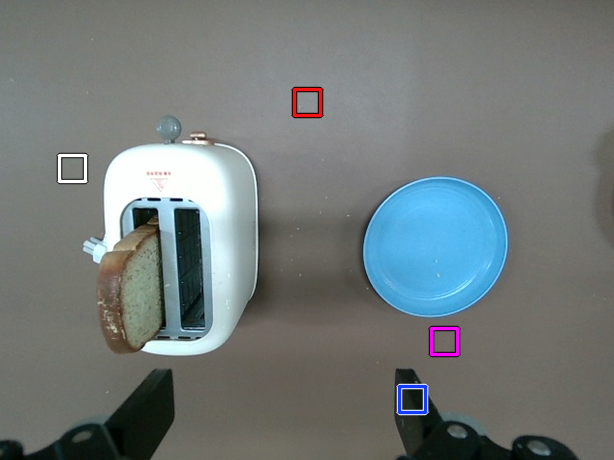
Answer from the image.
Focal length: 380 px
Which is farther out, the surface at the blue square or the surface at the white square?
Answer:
the surface at the white square
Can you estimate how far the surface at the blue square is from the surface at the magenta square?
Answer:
49.0 cm or so.
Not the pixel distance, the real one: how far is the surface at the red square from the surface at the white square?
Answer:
Somewhere around 33.8 cm.
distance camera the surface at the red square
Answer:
Its depth is about 49.8 cm.
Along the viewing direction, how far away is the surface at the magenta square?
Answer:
Approximately 56.6 cm.
